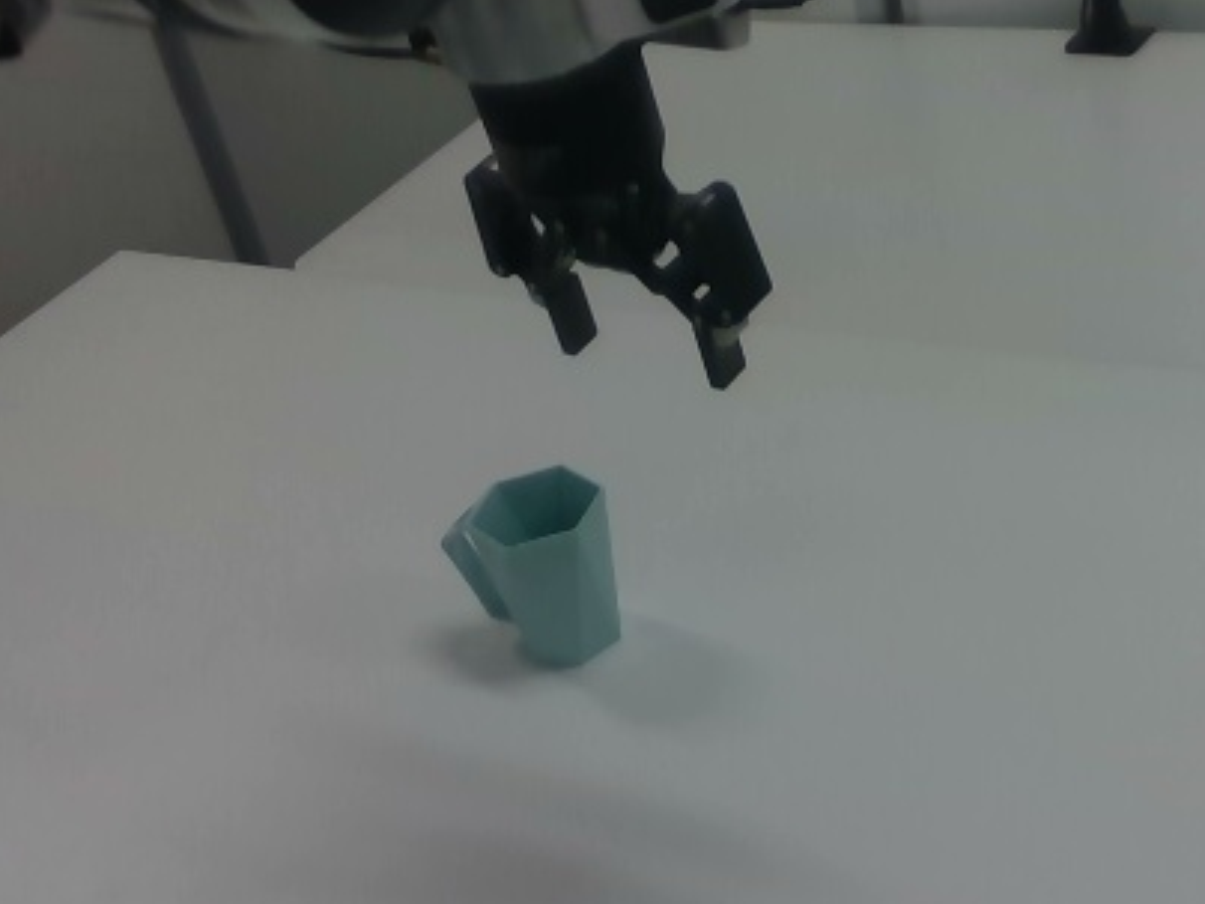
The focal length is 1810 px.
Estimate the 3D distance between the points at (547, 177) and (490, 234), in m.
0.097
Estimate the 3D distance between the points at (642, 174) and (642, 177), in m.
0.001
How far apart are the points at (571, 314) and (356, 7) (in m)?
0.266
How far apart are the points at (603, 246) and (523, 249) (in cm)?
8.2
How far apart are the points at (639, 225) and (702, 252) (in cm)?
3.4
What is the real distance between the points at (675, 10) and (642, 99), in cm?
4.7
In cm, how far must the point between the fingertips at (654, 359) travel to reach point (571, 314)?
4.7
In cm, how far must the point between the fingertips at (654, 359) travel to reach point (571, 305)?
4.9
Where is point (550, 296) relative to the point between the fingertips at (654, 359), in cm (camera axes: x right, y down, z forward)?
-4.9, -2.9, -0.5
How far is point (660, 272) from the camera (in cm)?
79.2
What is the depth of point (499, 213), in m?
0.838
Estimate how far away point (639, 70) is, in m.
0.758
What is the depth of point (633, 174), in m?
0.767
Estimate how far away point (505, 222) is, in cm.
84.4
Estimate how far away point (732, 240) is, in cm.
77.7
